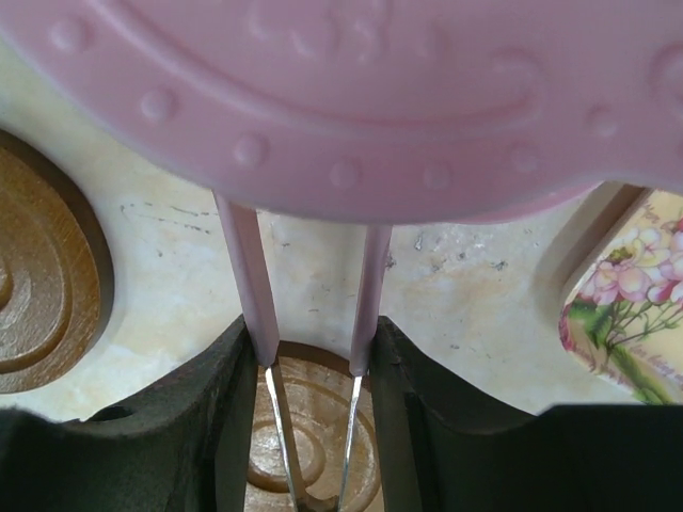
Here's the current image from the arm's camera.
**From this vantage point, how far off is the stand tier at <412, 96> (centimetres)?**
5.0

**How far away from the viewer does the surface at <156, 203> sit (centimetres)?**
16.5

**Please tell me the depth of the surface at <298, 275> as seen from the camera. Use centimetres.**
17.5

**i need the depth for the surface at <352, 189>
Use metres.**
0.050

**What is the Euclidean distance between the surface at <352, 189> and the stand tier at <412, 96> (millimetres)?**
12

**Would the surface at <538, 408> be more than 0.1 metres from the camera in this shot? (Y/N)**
Y

